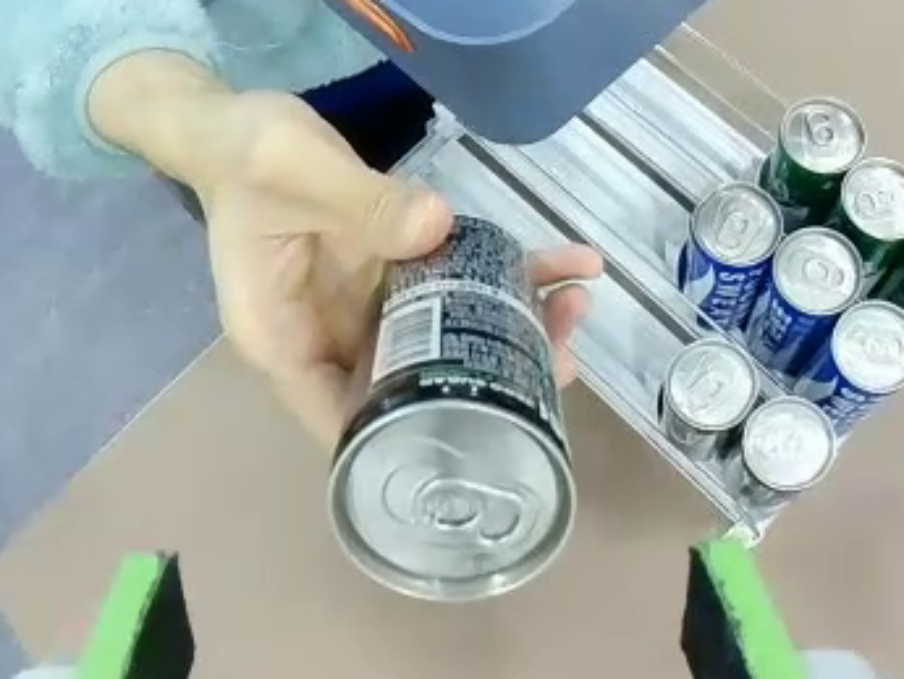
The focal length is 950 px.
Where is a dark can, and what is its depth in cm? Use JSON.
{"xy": [454, 449], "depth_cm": 19.1}
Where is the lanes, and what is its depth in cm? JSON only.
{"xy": [606, 195], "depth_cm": 68.0}
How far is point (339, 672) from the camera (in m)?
0.604
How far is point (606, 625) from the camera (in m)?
0.584
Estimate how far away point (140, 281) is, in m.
1.753
